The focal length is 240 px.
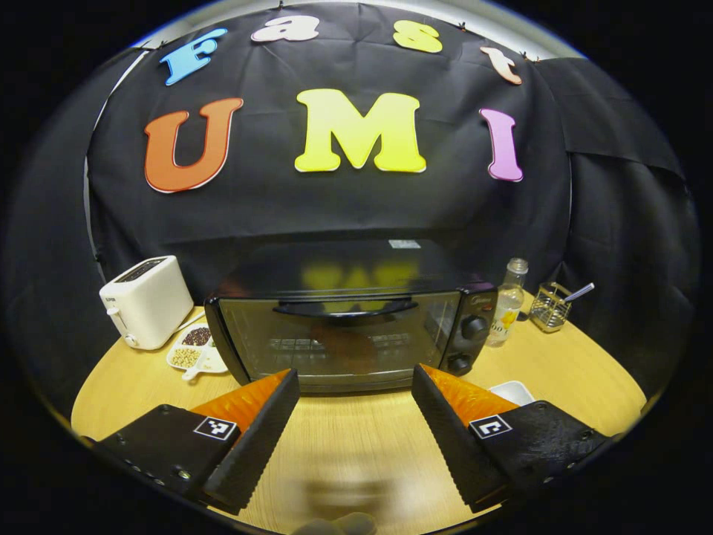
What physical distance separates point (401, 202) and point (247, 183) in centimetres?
37.7

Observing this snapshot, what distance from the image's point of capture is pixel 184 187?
44.0 cm

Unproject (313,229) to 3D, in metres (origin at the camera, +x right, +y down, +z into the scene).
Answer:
(-0.102, -0.101, 0.546)

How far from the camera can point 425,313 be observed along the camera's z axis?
0.232 metres

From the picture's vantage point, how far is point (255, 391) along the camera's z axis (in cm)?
10.6

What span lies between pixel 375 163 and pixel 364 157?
3.2 centimetres

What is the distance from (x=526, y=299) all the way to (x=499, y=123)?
0.607 m

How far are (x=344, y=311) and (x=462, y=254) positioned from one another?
55.0 cm

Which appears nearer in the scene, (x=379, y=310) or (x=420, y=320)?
(x=379, y=310)

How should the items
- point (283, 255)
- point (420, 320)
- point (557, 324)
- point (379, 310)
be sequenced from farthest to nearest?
1. point (557, 324)
2. point (283, 255)
3. point (420, 320)
4. point (379, 310)

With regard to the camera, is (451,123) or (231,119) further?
(451,123)

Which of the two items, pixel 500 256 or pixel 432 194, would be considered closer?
pixel 432 194

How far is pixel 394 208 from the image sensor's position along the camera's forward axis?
0.565 metres

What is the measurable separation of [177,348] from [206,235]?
0.310 meters

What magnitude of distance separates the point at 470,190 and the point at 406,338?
21.15 inches

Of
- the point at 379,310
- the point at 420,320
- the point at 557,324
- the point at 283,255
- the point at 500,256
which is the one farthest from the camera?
the point at 500,256

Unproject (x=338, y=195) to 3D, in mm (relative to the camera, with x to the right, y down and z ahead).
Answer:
(-43, -191, 534)

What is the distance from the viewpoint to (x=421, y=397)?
0.391 ft

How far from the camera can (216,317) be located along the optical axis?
0.694 ft

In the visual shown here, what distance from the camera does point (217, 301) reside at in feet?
0.672

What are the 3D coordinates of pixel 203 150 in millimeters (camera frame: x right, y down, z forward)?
(-374, -329, 424)

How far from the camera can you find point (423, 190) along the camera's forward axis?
56.1 cm

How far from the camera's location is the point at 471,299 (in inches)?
8.90
